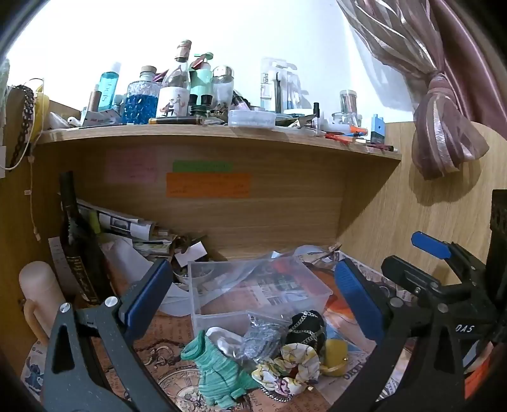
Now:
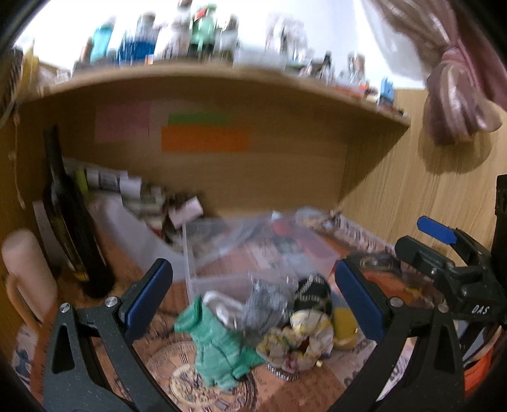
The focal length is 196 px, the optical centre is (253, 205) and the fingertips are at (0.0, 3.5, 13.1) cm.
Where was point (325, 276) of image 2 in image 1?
[320, 310]
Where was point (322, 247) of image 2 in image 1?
[318, 283]
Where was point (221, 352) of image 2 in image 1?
[221, 376]
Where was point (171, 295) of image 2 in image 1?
[178, 329]
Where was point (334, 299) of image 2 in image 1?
[328, 330]
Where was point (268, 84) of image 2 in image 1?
[261, 139]
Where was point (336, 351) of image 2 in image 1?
[326, 377]
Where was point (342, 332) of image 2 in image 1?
[331, 361]
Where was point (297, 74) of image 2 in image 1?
[288, 127]
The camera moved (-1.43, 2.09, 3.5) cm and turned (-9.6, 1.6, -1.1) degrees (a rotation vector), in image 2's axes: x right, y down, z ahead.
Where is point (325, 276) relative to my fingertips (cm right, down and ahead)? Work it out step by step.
Match in image 1: (320, 310)
Lens distortion: too large to triangulate
Depth ≈ 33.2 cm
Right of the camera ≈ 13.5 cm
Down from the camera ≈ 13.2 cm
From the fingertips = (right, down, depth) - fingertips = (13.5, 13.2, 33.2) - (0.0, 3.5, 13.1) = (13.5, 9.7, 20.1) cm
Between the fingers? no
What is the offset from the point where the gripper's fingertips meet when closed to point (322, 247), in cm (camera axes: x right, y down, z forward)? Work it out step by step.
Match in image 1: (318, 283)
Lens distortion: too large to triangulate
Depth ≈ 36.0 cm
Right of the camera ≈ 13.4 cm
Down from the camera ≈ 8.1 cm
From the fingertips = (right, down, depth) - fingertips = (13.4, 8.1, 36.0) - (0.0, 3.5, 13.1) = (13.4, 4.6, 22.9) cm
Between the fingers? no
